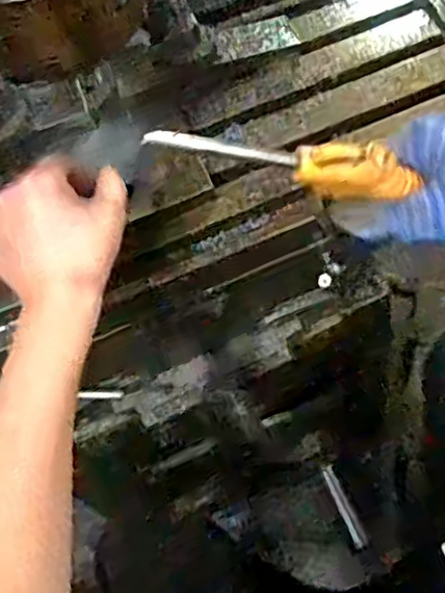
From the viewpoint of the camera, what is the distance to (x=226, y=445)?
0.688m

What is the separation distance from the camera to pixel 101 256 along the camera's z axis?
0.441m

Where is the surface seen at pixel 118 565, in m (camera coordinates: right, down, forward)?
(-0.086, 0.223, 0.660)

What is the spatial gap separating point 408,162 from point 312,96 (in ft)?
0.843

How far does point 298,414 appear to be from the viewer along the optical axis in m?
0.698

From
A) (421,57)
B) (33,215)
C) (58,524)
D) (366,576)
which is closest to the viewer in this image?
(58,524)

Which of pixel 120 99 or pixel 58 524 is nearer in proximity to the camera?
pixel 58 524

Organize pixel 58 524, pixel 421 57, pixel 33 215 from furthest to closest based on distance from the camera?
pixel 421 57 > pixel 33 215 > pixel 58 524

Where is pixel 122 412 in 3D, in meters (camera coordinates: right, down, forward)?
(-0.092, 0.103, 0.695)

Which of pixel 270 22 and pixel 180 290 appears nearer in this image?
pixel 270 22

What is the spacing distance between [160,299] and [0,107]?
236 mm

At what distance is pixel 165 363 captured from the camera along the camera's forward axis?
686 mm

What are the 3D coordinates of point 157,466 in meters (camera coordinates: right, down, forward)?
(-0.056, 0.149, 0.684)

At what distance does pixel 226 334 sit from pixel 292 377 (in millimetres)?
79

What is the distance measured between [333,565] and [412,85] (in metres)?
0.439

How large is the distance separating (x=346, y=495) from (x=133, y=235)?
0.318 m

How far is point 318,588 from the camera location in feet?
2.197

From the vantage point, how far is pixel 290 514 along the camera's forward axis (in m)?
0.682

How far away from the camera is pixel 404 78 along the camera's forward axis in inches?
22.66

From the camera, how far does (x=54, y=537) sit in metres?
0.369

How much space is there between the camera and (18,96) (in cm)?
54.5

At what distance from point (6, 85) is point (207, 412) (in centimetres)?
35.0

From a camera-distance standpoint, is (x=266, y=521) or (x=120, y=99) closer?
(x=120, y=99)
